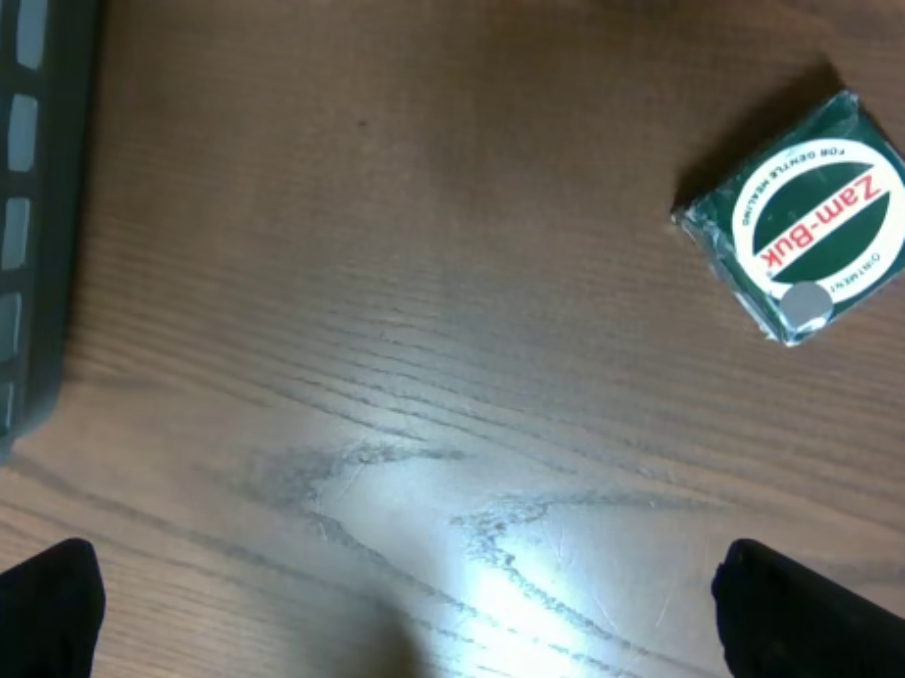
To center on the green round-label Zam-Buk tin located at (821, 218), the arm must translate right.
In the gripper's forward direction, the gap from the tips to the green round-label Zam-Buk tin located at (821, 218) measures one hundred forty-three millimetres.
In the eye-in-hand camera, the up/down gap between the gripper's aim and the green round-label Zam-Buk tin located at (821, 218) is nineteen millimetres up.
